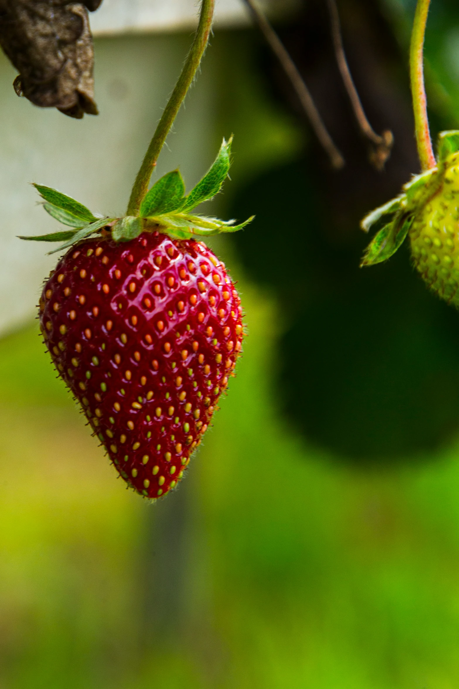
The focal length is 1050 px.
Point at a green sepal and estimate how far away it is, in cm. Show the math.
Position in the image: (195, 225)
Edge pixels: (148, 221), (251, 221)
Apparent size = 251 − 148 = 103 px
True size ≈ 1.5 cm
Depth = focal length × true size / apparent size = 1050 × 1.5 / 103 = 15.3 cm
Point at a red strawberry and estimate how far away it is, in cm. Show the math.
Position in the image: (143, 347)
Edge pixels: (129, 242), (164, 492)
Apparent size = √((164 − 129)² + (492 − 242)²) = 252 px
True size ≈ 3.8 cm
Depth = focal length × true size / apparent size = 1050 × 3.8 / 252 = 15.8 cm
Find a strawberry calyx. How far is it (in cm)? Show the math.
Position in the image: (151, 213)
Edge pixels: (19, 237), (252, 217)
Apparent size = √((252 − 19)² + (237 − 217)²) = 234 px
True size ≈ 3.4 cm
Depth = focal length × true size / apparent size = 1050 × 3.4 / 234 = 15.3 cm
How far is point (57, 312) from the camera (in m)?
0.156
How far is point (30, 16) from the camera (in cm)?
13.8
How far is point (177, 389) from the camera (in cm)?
15.9
